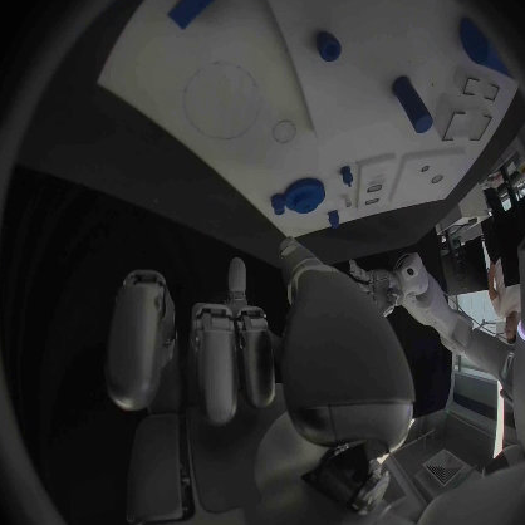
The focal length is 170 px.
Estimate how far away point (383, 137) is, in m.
0.137
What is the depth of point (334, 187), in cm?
22.5
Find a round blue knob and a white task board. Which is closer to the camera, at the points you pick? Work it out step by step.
Round blue knob: at (304, 195), depth ≈ 21.5 cm
White task board: at (276, 99), depth ≈ 10.7 cm
Comparison: 10.7 < 21.5
Closer to the camera: white task board
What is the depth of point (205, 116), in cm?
10.7
